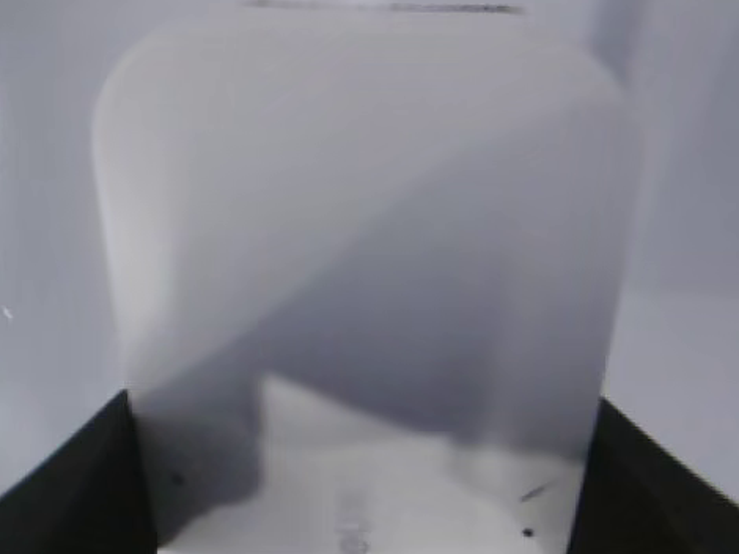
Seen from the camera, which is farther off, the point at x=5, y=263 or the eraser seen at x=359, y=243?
The point at x=5, y=263
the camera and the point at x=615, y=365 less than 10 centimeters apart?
No
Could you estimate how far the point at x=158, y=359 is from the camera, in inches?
About 4.0 inches
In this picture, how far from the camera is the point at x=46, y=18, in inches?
About 9.0 inches
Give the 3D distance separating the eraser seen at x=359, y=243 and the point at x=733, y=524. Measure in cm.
About 5.1 centimeters
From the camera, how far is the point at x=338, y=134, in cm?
About 8.9 centimeters
